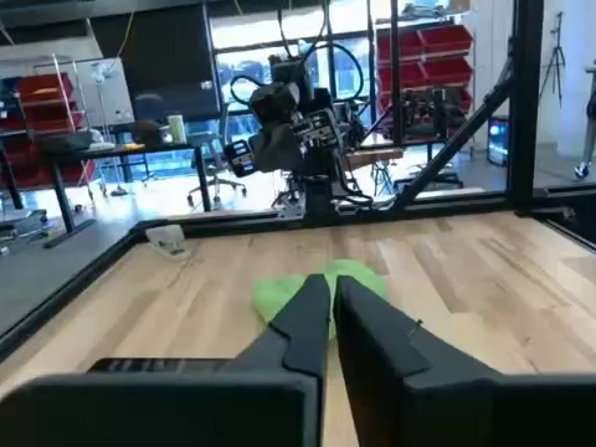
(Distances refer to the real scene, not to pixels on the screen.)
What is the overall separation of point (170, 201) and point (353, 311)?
3.814 m

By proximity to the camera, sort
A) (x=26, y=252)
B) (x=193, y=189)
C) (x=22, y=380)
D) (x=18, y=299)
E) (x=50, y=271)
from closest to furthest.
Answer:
(x=22, y=380) → (x=18, y=299) → (x=50, y=271) → (x=26, y=252) → (x=193, y=189)

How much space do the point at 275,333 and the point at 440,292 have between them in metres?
0.443

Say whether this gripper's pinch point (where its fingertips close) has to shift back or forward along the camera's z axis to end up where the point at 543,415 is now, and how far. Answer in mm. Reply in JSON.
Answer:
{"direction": "back", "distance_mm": 74}

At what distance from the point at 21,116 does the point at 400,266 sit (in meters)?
3.855

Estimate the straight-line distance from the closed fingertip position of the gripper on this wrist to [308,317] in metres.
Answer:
0.032

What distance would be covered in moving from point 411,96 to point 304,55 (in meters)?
2.018

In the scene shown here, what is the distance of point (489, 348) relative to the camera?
1.214 ft

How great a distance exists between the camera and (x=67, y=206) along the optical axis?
3367mm

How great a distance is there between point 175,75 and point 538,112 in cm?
339.5

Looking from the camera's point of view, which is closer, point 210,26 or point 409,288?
point 409,288

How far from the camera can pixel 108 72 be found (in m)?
3.472

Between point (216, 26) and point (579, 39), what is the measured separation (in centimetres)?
304.2

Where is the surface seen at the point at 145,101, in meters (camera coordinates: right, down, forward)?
(-1.350, -1.084, 3.568)

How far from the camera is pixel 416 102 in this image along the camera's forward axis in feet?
7.986

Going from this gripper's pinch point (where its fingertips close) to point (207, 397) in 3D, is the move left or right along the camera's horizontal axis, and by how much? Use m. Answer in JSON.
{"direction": "left", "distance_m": 0.018}

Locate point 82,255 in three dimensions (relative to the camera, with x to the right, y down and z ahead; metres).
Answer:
(-1.558, 0.229, 2.894)

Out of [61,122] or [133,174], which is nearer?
[61,122]

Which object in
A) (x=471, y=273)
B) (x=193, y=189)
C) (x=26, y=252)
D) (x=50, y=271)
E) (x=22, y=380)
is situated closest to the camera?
(x=22, y=380)

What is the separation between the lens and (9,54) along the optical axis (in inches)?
135.44

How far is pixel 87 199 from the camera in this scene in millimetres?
3793

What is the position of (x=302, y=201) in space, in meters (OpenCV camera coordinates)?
(0.008, -0.042, 0.780)

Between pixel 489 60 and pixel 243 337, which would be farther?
pixel 489 60

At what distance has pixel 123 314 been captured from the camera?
0.508 meters

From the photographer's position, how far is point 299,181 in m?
0.762

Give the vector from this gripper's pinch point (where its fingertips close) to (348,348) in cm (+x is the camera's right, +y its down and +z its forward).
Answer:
(0.1, 0.6, -2.4)

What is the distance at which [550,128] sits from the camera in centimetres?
379.6
